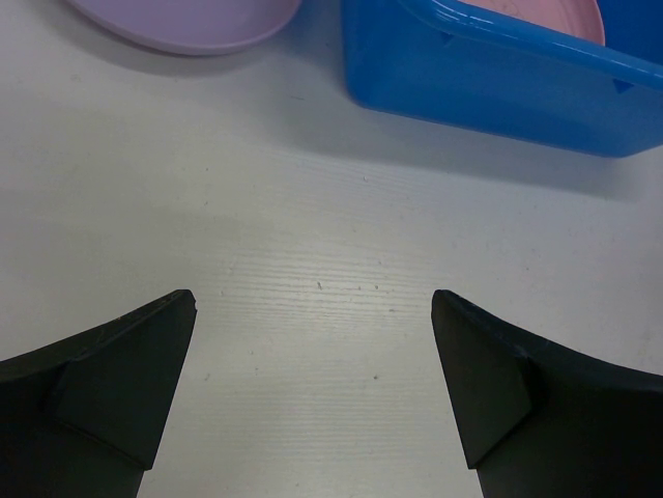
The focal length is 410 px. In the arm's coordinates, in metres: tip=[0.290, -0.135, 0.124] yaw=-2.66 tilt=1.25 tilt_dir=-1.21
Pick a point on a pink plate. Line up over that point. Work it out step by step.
Pink plate: at (178, 26)
Spot straight below the gripper: (261, 339)
Offset right in the image ≈ -0.075 m
Offset up in the image ≈ 0.216 m
Image right, in the arm's axes = (cos(yaw), sin(yaw)) = (cos(-2.66), sin(-2.66)) = (-0.886, -0.463)
Image up, in the arm's axes = (-sin(yaw), cos(yaw)) = (0.463, -0.886)
Move = offset right × image right + offset up × image up = -0.075 × (-0.886, -0.463) + 0.216 × (0.463, -0.886) = (0.166, -0.157) m
New position = tip + move = (0.290, -0.135) + (0.166, -0.157) = (0.456, -0.292) m
Distance to move = √(0.166² + (-0.157)²) = 0.228 m
Lined up before moving (within 0.02 m)? 0.228 ≥ 0.02, so no
